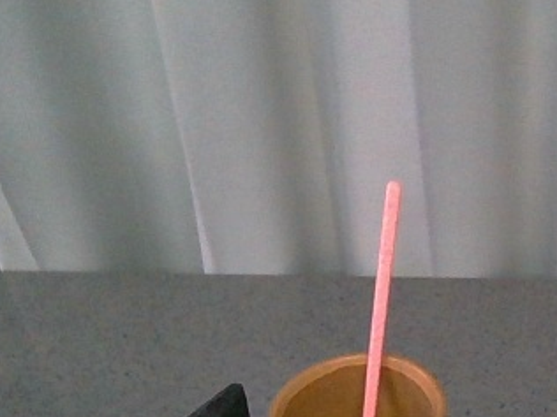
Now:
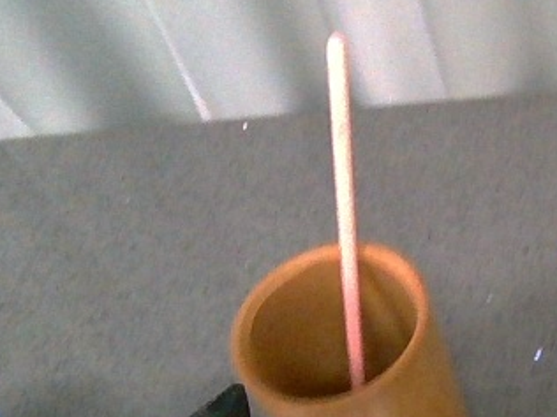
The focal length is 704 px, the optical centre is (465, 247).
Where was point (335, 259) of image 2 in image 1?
[361, 364]
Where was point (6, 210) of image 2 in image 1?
[0, 331]
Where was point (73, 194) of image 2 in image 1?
[71, 323]
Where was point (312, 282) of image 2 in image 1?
[337, 383]
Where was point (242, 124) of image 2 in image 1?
[242, 278]
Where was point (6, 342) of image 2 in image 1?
out of view
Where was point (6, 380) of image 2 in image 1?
out of view
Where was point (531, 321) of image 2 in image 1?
out of view
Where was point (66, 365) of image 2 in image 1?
out of view
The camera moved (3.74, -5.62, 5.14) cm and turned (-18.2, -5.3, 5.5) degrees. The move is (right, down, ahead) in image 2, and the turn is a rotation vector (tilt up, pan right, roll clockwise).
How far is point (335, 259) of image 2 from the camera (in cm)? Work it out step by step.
Match in image 1: (361, 364)
Lens distortion: small
Without the rotation = (361, 364) rotated by (18.2, 5.3, -5.5) degrees = (428, 145)
Disparity in y = 145 - 259 = -114 px
Pixels from centre = 145 - 247 = -102 px
Depth = (focal length × move down - pixels from centre × move ahead) / disparity = (704 × (-5.62) - (-102) × 5.14) / (-114) = (-3956.48 - (-524.28)) / (-114) = -3432.2 / (-114) = 30.1 cm
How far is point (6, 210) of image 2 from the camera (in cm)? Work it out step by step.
Match in image 1: (0, 331)
Lens distortion: too large to triangulate
Depth by eye ≈ 57.0 cm
